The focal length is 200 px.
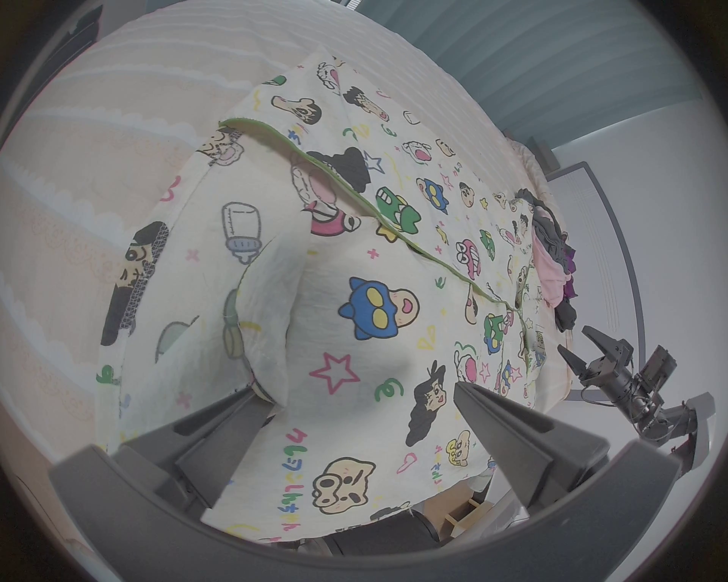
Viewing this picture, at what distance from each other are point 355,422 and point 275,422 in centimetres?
4.7

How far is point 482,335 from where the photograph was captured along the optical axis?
0.20m

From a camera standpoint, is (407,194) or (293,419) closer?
(293,419)

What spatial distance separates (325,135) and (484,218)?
266mm

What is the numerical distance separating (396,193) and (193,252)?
158 millimetres

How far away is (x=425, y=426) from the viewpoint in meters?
0.13

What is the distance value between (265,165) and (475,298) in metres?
0.23

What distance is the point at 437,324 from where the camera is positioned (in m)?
0.16

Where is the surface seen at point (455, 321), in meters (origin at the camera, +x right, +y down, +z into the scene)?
(0.085, 0.028, 0.171)

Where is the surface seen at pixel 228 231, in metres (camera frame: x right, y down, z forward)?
(-0.073, -0.032, 0.092)

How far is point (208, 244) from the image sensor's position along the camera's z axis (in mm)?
85

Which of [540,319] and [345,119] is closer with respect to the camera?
[345,119]

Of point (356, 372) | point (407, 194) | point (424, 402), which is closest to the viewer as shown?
point (356, 372)

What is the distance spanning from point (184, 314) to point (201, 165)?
9.0 cm

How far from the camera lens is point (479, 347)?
19.0cm

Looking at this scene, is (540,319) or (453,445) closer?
(453,445)

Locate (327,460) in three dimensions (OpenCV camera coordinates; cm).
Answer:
(-2.1, 9.8, 9.2)

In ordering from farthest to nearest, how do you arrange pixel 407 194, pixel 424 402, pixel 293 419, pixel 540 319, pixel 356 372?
pixel 540 319 → pixel 407 194 → pixel 424 402 → pixel 356 372 → pixel 293 419

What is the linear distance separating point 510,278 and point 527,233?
229 mm

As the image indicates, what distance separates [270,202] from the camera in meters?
0.11

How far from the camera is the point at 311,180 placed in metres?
0.12

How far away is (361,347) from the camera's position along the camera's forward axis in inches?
4.71

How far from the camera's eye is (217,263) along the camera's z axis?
8.7cm
